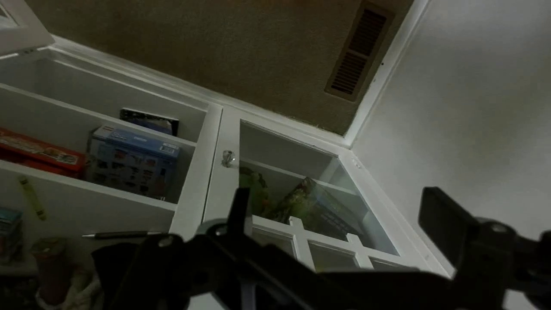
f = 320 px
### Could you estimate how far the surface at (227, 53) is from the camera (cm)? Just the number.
109.5

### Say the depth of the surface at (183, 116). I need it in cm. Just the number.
105.5

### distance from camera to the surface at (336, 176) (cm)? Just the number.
108.5

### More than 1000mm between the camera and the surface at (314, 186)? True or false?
false

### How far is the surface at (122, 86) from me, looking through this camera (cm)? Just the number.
99.2

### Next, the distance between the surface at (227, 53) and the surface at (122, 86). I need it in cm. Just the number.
36.0

